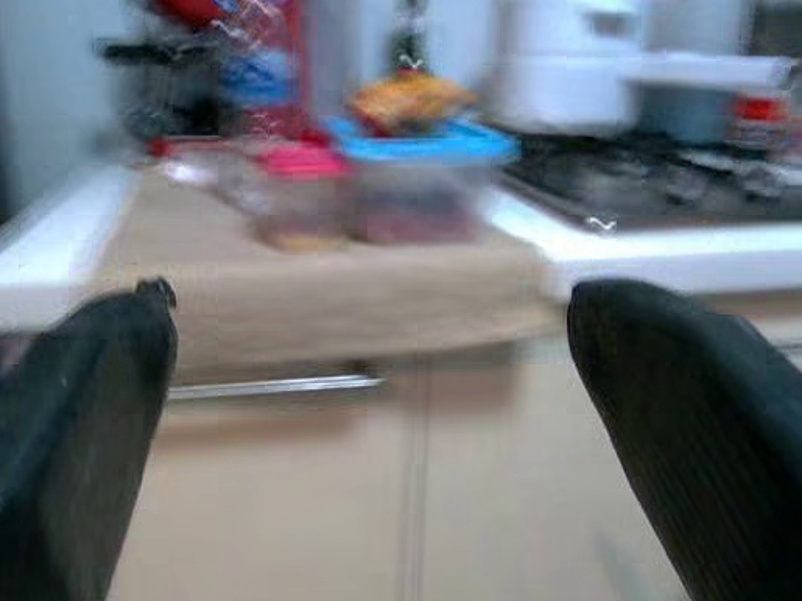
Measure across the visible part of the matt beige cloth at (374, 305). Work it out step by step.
Real span: about 32.2 cm
Edge pixels: (105, 260), (535, 333)
Span in the image = sqrt((535 - 105)^2 + (333 - 260)^2) = 436 px
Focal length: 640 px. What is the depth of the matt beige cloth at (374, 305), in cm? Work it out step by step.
Depth = focal length * real span / span in the image = 640 * 32.2 / 436 = 47.3 cm
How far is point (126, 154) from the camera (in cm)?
82.2
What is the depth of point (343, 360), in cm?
48.5
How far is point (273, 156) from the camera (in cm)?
48.7
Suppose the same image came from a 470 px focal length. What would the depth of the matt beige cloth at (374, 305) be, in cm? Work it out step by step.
Depth = focal length * real span / span in the image = 470 * 32.2 / 436 = 34.7 cm
